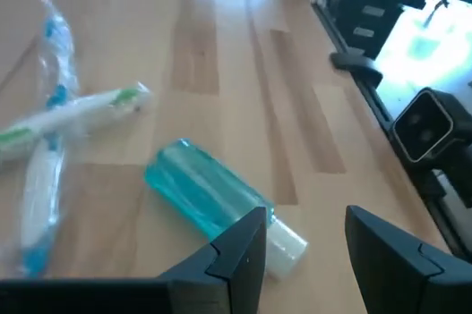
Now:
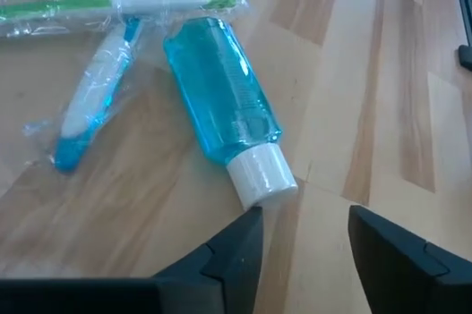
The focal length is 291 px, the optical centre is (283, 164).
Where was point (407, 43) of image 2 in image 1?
[288, 67]
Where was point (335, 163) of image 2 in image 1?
[261, 181]
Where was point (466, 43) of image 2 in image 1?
[334, 50]
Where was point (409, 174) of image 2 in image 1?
[323, 167]
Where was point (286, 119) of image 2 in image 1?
hidden
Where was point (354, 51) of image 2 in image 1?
[247, 89]
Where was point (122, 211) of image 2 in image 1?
hidden
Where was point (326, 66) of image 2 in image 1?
[228, 109]
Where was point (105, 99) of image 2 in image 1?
[51, 204]
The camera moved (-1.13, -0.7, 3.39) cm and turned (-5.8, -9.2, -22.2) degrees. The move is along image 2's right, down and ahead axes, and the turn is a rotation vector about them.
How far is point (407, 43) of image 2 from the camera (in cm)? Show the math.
Same point in image 1: (288, 67)
Lens distortion: small
Corrected for the turn = (288, 67) rotated by (5.8, 9.2, 22.2) degrees = (380, 50)
Parallax in x = 380 - 407 = -27 px
Pixels from centre = 380 - 283 = 97 px
Depth = (focal length * move right - pixels from centre * move ahead) / parallax = (291 * (-1.13) - 97 * 3.39) / (-27) = (-328.83 - 328.83) / (-27) = -657.66 / (-27) = 24.4 cm
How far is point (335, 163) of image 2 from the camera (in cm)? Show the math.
Same point in image 1: (261, 181)
Lens distortion: small
Corrected for the turn = (261, 181) rotated by (5.8, 9.2, 22.2) degrees = (308, 152)
Parallax in x = 308 - 335 = -27 px
Pixels from centre = 308 - 283 = 25 px
Depth = (focal length * move right - pixels from centre * move ahead) / parallax = (291 * (-1.13) - 25 * 3.39) / (-27) = (-328.83 - 84.75) / (-27) = -413.58 / (-27) = 15.3 cm
